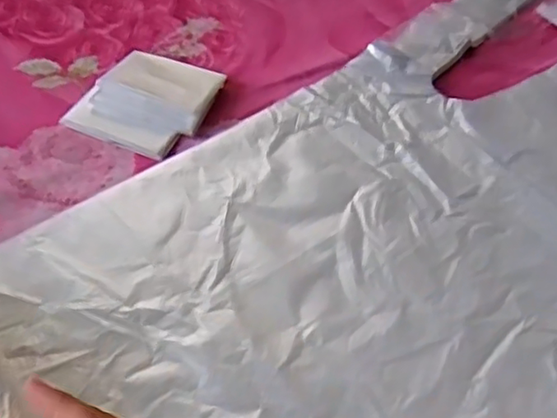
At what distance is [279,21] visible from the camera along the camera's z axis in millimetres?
587

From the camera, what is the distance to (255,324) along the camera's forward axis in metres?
0.384

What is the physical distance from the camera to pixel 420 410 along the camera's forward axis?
14.08 inches

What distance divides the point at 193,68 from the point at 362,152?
0.157 m

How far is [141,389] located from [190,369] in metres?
0.029

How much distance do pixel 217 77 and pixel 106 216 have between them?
0.158 m

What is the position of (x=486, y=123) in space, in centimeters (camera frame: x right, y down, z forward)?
(16.7, -6.9, 51.1)

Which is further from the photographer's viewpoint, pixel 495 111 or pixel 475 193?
pixel 495 111

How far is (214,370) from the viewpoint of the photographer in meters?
0.364

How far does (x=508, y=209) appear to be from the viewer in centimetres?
46.0

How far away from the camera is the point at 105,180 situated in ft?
1.479

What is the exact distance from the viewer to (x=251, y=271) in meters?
0.406

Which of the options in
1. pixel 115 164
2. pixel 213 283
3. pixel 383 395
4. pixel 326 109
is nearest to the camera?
pixel 383 395

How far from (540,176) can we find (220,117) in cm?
25.1

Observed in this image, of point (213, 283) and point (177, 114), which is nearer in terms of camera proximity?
point (213, 283)

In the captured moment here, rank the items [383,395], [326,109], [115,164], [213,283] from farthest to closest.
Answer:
[326,109], [115,164], [213,283], [383,395]

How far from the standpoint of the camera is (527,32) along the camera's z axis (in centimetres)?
60.7

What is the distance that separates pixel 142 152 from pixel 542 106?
12.90 inches

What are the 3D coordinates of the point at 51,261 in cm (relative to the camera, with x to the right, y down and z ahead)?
(-14.3, 3.3, 39.8)

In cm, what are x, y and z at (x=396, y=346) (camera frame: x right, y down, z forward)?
(7.1, 8.4, 38.3)

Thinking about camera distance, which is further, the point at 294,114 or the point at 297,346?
the point at 294,114

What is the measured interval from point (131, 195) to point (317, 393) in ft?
0.611

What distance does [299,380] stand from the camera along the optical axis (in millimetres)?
364
